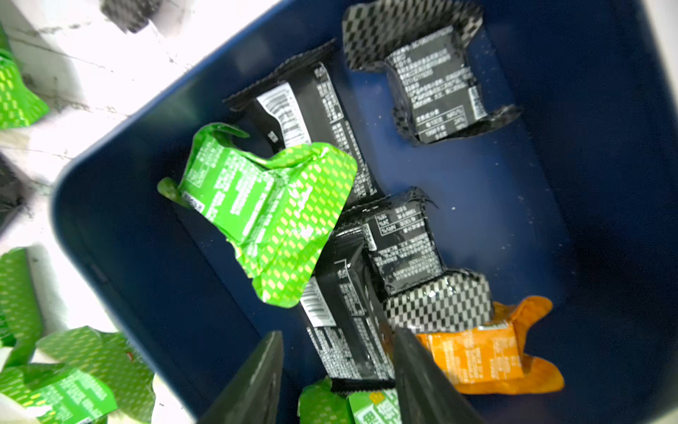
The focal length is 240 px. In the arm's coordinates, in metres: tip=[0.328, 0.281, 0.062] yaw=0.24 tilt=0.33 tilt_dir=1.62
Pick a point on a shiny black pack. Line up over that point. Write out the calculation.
Shiny black pack: pixel (353, 312)
Spot straight below the gripper: (334, 315)
Offset right in the picture ≈ 0.008 m
Offset up in the picture ≈ 0.003 m
Picture right, in the arm's axes = (cos(yaw), sin(yaw)) = (cos(0.24), sin(0.24)) = (0.971, 0.238)
Picture up, in the arm's axes = (-sin(yaw), cos(yaw)) = (-0.238, 0.971)
Move = offset right × picture right + offset up × picture up = 0.008 × (0.971, 0.238) + 0.003 × (-0.238, 0.971) = (0.007, 0.005) m
Target = tip + move = (0.328, 0.281) + (0.007, 0.005) = (0.335, 0.286) m
Length of the move = √(0.007² + 0.005²) = 0.009 m
Already lined up (within 0.02 m)? 0.009 < 0.02, so yes
